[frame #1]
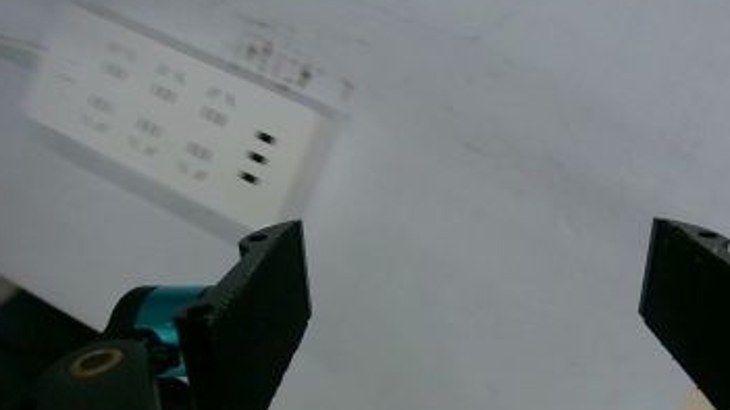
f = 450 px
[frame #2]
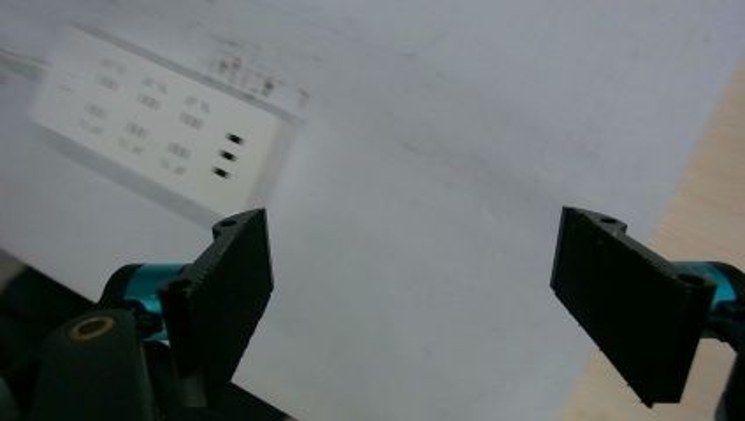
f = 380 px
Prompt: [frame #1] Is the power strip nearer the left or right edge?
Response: left

